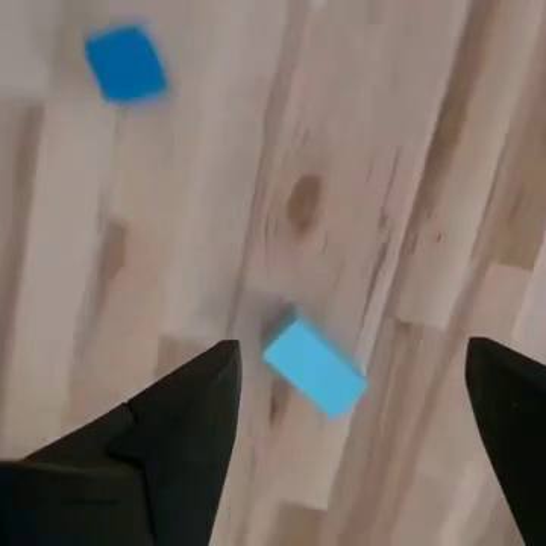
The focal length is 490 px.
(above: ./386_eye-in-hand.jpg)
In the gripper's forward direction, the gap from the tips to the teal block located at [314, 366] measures 155 millimeters.
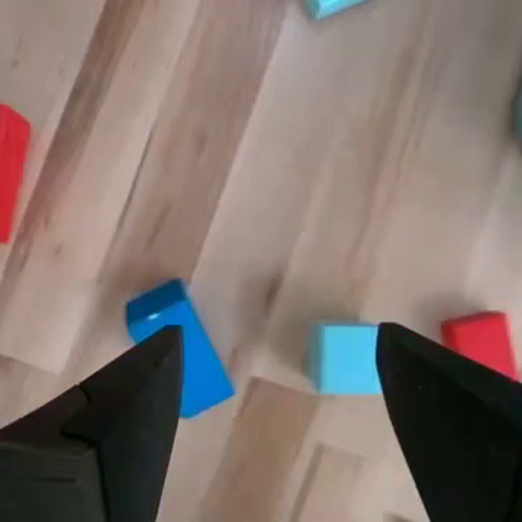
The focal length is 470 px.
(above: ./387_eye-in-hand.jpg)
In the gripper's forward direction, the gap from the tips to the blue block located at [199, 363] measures 97 millimeters.
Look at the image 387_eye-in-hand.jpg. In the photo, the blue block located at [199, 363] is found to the left of the gripper.
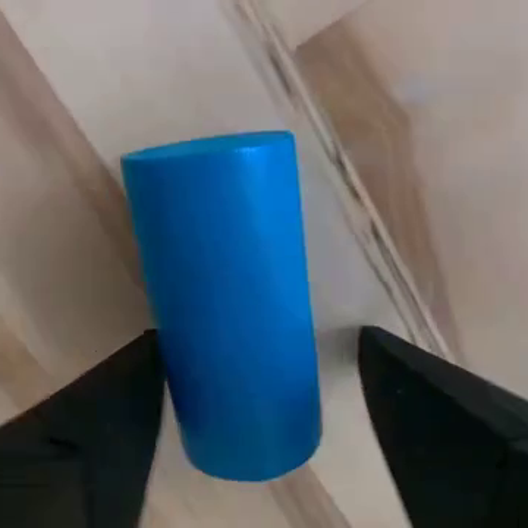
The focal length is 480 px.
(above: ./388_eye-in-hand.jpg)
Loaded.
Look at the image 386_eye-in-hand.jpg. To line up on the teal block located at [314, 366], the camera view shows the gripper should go down.
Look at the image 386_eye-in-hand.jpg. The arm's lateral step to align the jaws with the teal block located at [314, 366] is 10 millimeters to the left.
